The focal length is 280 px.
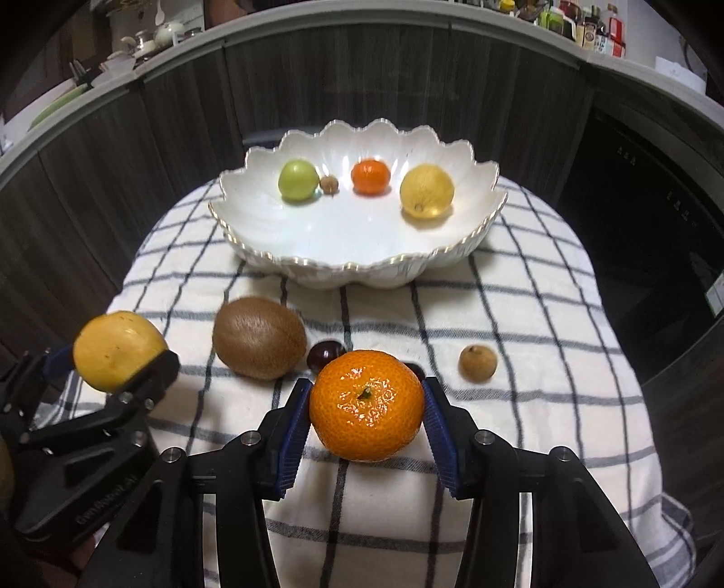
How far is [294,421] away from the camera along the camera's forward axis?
0.275 ft

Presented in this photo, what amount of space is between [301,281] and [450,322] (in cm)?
11.9

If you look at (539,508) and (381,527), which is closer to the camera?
(539,508)

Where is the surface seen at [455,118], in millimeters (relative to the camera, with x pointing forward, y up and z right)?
(579, 506, 235)

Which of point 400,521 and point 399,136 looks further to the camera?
point 399,136

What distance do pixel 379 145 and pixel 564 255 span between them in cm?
27.7

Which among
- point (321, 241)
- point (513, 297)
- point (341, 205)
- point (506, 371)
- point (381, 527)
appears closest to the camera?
point (381, 527)

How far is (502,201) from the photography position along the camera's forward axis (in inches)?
7.80

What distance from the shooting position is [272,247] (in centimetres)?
25.3

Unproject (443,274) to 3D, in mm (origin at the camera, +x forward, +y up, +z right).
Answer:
(246, 33, 70)

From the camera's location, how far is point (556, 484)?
0.050 m

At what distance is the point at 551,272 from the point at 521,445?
187 millimetres

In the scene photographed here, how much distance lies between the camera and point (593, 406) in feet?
0.531

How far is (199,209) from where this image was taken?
330 millimetres

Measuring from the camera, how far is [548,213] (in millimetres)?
315

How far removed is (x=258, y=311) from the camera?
167mm

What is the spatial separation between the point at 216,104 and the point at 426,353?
0.899m

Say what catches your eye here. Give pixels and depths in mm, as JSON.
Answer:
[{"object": "small brown fruit", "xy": [328, 184], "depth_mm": 301}, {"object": "kiwi", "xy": [259, 337], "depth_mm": 159}, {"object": "lemon", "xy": [426, 191], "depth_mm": 243}, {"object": "green fruit", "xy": [298, 180], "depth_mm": 278}, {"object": "orange mandarin", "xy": [368, 410], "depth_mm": 92}, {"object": "white scalloped bowl", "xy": [362, 267], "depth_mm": 170}]
